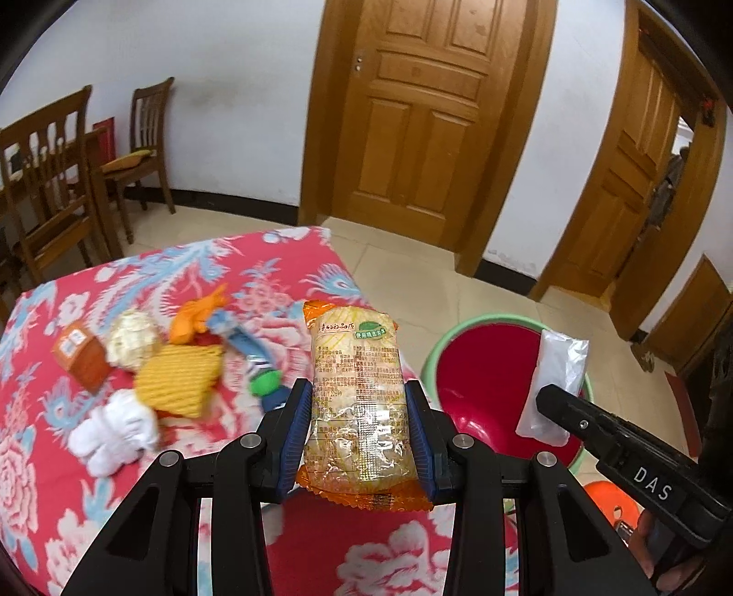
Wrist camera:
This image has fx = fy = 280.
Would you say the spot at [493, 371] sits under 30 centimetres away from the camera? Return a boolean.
false
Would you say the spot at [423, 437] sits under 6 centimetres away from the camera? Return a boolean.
false
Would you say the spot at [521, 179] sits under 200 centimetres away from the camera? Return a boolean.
true
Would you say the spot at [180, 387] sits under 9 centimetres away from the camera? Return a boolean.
false
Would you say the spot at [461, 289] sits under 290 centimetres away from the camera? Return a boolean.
true
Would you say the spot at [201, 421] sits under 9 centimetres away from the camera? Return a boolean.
false
